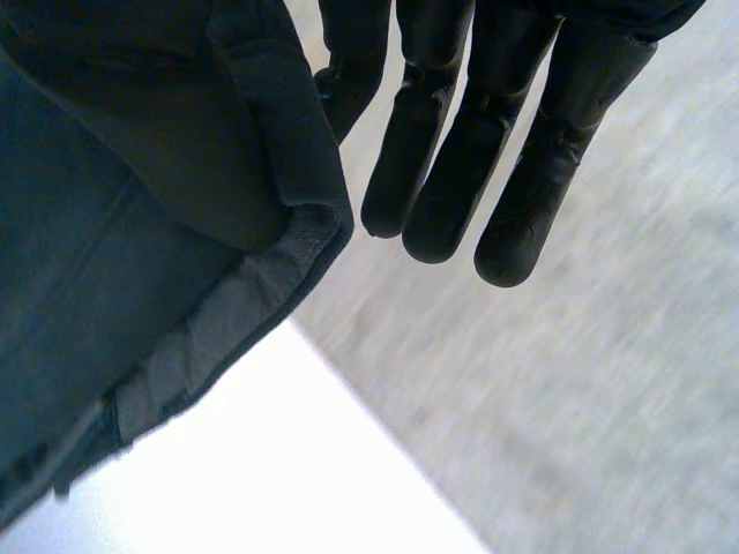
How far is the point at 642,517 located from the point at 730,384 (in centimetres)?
21.0

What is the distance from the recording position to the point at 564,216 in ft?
2.160

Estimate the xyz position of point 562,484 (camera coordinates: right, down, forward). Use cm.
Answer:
(28.3, 30.3, 64.8)

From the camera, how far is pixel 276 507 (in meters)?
0.566

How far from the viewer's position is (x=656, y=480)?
0.598 metres

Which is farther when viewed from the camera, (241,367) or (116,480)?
(241,367)

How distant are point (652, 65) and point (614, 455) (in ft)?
1.762

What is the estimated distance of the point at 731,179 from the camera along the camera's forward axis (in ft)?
1.876

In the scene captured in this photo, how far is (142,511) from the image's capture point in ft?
1.574

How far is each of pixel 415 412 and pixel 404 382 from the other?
51 millimetres

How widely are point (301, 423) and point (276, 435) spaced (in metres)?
0.052

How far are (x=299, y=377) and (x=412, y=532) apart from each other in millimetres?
286

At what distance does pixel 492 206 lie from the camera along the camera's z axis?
704mm

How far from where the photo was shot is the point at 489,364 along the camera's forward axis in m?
0.698

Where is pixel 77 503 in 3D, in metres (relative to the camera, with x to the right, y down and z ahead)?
(-0.289, 0.232, 0.453)

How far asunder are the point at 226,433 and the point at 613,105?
0.697 metres

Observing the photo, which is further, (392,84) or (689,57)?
(392,84)

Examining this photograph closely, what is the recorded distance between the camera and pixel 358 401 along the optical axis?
2.589 feet

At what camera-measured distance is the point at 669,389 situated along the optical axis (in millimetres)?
595

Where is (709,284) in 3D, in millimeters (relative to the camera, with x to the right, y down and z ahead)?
(442, 15, 579)
